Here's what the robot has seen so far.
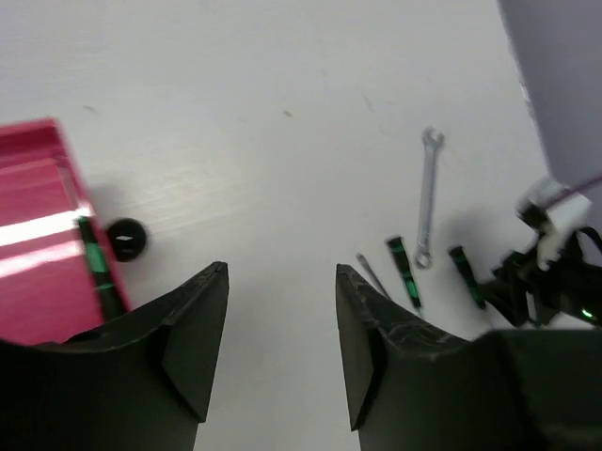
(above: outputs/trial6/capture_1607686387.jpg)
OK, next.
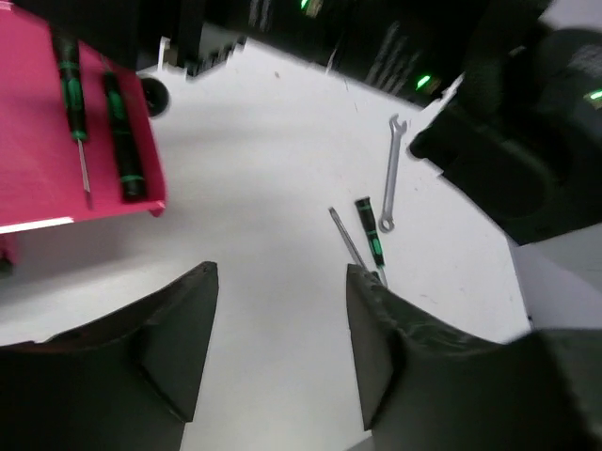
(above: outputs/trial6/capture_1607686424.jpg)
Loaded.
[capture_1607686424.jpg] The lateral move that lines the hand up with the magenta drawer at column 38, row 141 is 16.0 centimeters to the left.
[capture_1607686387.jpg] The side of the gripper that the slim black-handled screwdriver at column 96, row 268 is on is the left.
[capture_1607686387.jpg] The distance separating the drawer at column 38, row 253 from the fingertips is 18.3 centimeters.
